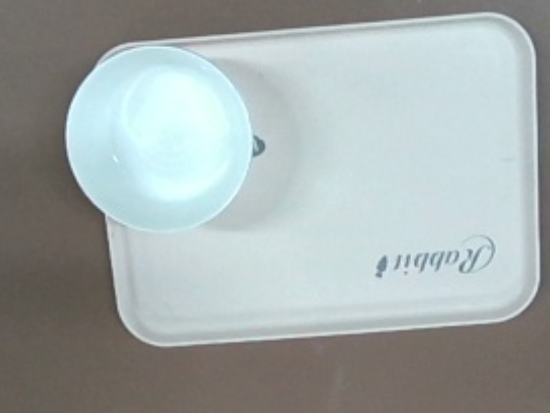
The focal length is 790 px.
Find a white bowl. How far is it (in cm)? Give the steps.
Location: (156, 132)
Edge pixels: (67, 139), (251, 139)
Span in the image = 251 − 67 = 184 px
Physical span ≈ 11.6 cm
Distance from the camera = focal length × physical span / span in the image = 790 × 11.6 / 184 = 49.8 cm
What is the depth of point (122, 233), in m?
0.563
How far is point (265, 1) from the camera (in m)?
0.532
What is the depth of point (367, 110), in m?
0.544
